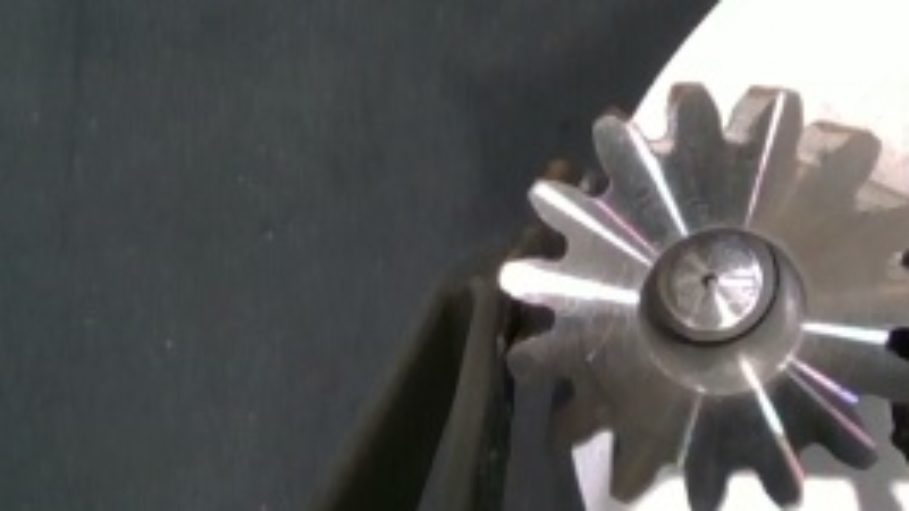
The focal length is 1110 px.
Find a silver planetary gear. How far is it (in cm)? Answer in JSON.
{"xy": [730, 294], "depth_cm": 10.9}
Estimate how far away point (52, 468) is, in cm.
16.1
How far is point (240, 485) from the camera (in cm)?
16.0
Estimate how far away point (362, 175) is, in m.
0.151
